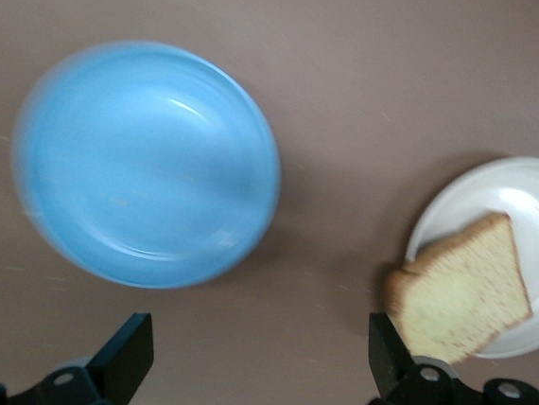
(1) If you ran np.flipud on the photo, which side would the blue plate located at (146,164) appear on, right or left?
Solution: left
(2) To centre the blue plate located at (146,164), which direction would be productive to pan, right or left?
Solution: left
